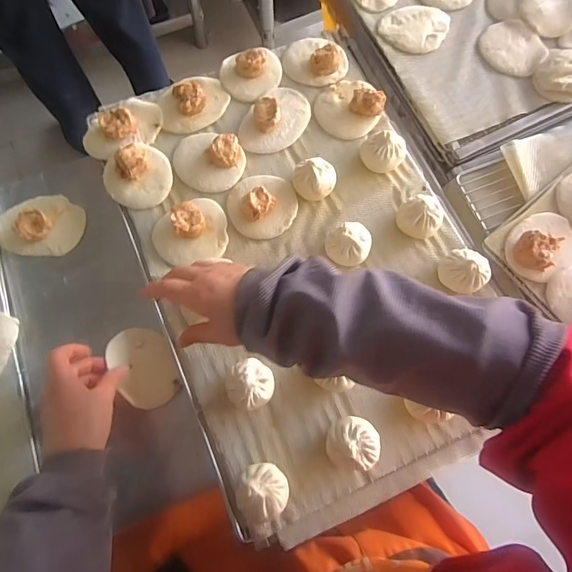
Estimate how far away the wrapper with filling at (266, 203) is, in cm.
53.1
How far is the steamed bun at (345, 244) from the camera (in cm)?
51.2
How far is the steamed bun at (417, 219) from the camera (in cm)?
51.9
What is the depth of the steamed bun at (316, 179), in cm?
53.5
